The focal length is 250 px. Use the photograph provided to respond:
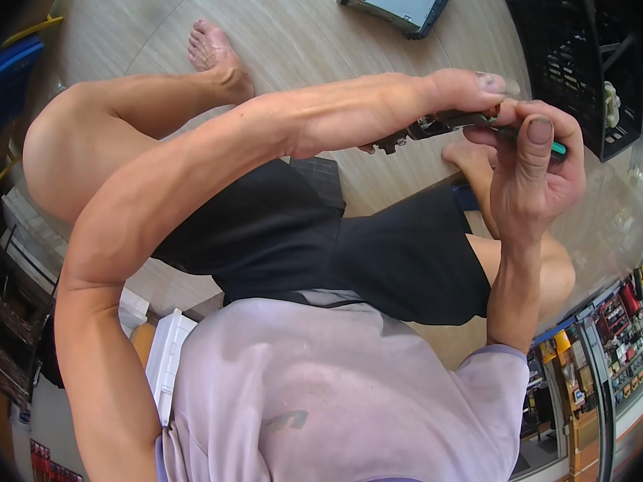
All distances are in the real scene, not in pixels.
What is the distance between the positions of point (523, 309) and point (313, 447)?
267 millimetres

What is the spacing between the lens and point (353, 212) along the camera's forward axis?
70.2 cm

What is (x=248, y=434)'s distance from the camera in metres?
0.112

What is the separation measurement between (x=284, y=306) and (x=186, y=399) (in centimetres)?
18.3

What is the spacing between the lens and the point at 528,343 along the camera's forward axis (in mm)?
235

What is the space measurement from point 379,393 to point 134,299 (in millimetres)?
1311

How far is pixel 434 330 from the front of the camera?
4.659ft

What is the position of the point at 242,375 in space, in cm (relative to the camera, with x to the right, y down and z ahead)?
(-5.9, 9.9, 15.7)

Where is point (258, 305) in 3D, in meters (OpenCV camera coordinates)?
(-0.076, 0.078, 0.284)

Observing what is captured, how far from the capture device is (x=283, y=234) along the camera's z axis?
34.0 cm

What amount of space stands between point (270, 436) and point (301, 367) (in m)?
0.089

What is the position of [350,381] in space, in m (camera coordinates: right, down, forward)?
(0.029, 0.137, 0.211)

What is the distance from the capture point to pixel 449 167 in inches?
23.95

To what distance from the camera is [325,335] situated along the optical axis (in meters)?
0.305

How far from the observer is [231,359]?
0.171 meters

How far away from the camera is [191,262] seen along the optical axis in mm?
293
